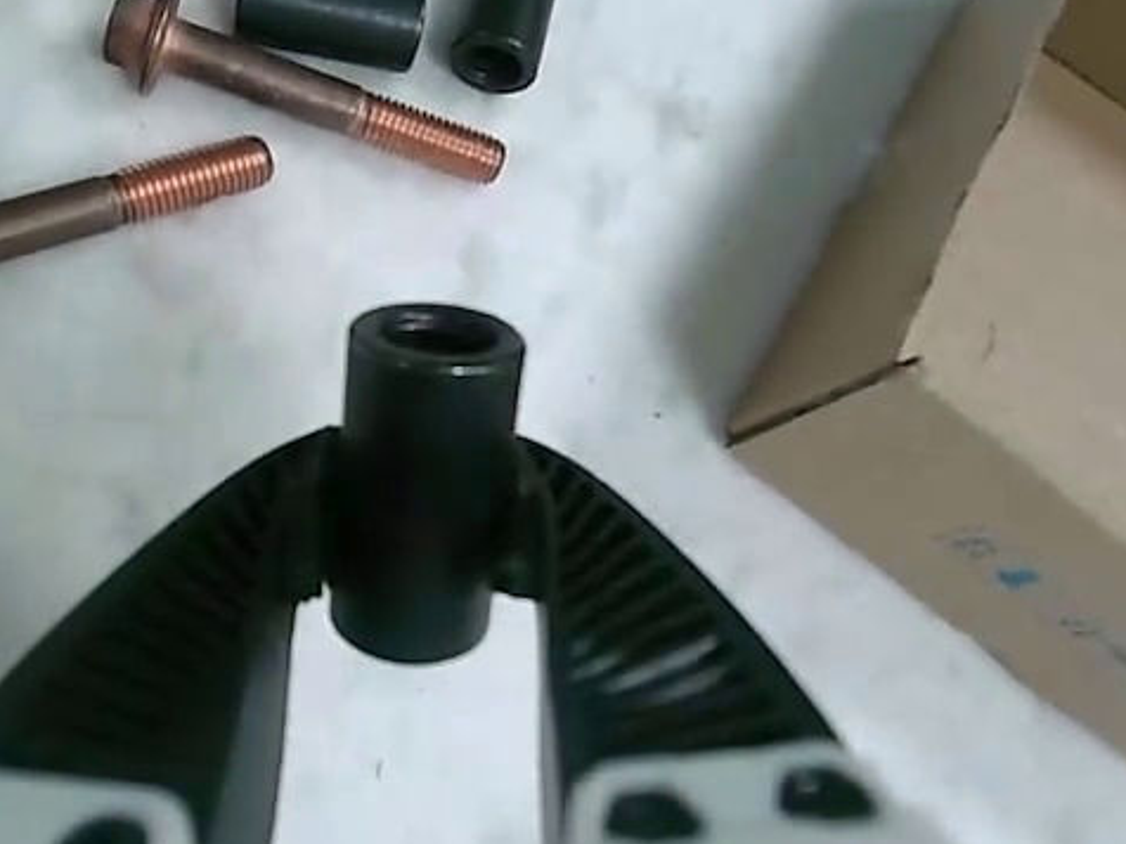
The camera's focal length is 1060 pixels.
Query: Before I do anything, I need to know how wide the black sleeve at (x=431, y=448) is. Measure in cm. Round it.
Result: 2 cm
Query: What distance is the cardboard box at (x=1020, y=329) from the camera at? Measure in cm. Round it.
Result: 22 cm
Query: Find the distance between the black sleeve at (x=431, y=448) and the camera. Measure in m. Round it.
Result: 0.11 m
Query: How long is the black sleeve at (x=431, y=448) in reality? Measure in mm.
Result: 42 mm
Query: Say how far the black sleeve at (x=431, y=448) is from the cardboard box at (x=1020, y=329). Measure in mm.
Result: 163 mm
